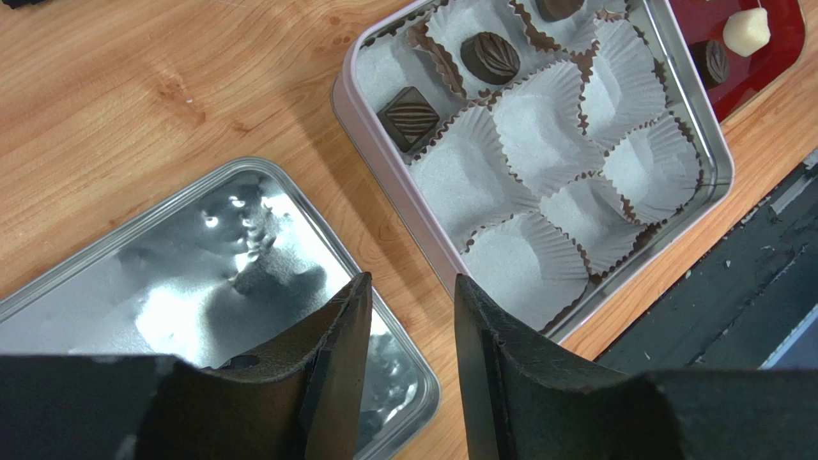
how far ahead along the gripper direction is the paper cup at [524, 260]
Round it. 8 cm from the fingertips.
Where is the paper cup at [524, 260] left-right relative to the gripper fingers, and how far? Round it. Roughly 7 cm to the right for the paper cup at [524, 260].
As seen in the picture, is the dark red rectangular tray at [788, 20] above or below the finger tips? The dark red rectangular tray at [788, 20] appears above the finger tips in the picture.
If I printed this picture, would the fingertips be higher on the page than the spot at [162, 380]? Yes.
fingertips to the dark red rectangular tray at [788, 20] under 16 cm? No
